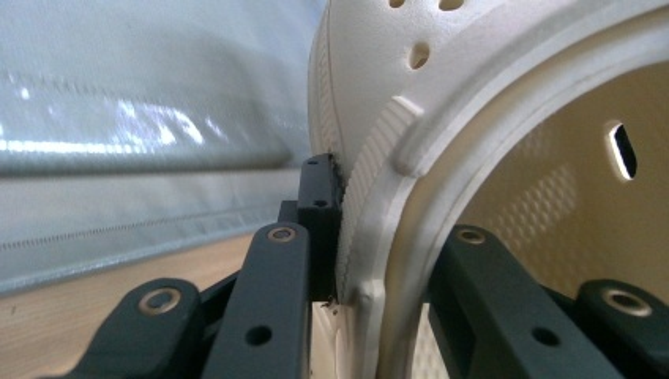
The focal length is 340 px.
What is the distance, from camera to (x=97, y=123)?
11.04 inches

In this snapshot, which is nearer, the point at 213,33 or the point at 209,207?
the point at 209,207

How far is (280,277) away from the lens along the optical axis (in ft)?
0.212

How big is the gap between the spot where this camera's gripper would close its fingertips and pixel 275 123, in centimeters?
40.3

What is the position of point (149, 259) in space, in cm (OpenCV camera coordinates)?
(-15.3, 5.9, 28.3)

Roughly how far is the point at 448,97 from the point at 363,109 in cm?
4.3

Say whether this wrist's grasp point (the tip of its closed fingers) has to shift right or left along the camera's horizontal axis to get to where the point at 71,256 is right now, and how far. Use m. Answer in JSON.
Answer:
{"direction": "left", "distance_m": 0.192}

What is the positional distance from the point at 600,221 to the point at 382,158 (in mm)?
144

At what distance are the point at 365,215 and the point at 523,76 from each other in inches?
1.57

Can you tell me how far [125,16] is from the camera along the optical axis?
33.8cm

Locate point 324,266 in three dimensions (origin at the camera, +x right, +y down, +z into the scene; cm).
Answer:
(-0.2, 2.0, 9.0)

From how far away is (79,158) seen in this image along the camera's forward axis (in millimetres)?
261

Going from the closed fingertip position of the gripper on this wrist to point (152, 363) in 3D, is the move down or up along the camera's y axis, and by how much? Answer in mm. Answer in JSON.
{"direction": "down", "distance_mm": 18}

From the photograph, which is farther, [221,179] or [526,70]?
[221,179]

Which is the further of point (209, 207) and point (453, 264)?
point (209, 207)

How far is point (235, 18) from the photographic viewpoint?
49.8 centimetres

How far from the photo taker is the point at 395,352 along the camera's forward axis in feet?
0.260

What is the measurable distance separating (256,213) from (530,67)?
364mm

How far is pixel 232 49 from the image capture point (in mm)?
465

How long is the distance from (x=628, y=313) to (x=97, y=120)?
1.120ft

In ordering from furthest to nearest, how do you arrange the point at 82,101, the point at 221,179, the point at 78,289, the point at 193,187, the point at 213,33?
the point at 213,33 → the point at 221,179 → the point at 193,187 → the point at 82,101 → the point at 78,289

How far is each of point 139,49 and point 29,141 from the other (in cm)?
14.8

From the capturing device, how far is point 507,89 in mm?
64

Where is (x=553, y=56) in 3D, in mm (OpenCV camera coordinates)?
(40, -24, 62)

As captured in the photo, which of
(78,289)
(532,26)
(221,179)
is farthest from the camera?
(221,179)

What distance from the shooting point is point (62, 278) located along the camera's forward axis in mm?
229

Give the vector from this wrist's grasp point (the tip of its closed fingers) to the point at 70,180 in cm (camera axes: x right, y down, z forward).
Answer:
(-20.5, -1.3, 13.9)
